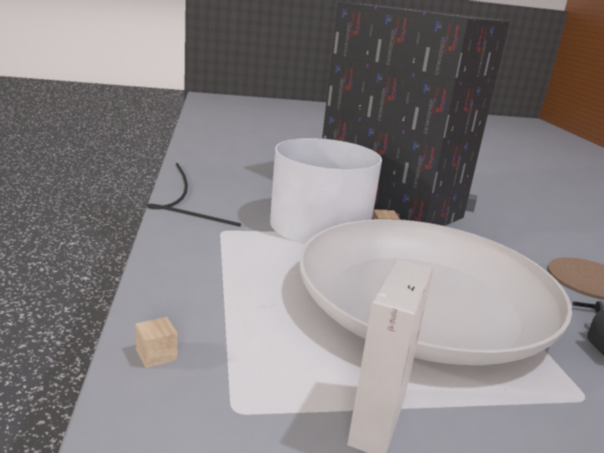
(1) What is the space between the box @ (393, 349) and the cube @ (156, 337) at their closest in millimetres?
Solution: 146
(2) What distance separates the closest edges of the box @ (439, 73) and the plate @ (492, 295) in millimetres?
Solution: 45
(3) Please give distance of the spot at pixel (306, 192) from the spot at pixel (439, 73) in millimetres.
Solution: 207
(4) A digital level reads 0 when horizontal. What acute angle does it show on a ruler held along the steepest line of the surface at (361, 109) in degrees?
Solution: 90
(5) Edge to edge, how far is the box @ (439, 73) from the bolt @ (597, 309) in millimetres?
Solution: 194
